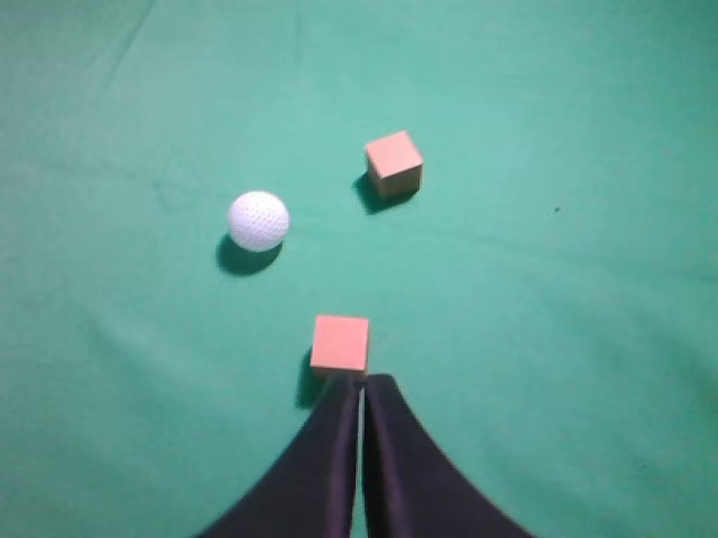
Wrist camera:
Query: What would you say the width of the ball at column 259, row 219 is (millimetres)?
Result: 39
Query: If I'm looking through this camera, how far away is the table at column 583, row 335 (millimetres)?
Result: 338
Query: What depth would a depth sensor at the camera report for the ball at column 259, row 219 (millimetres)?
Result: 344
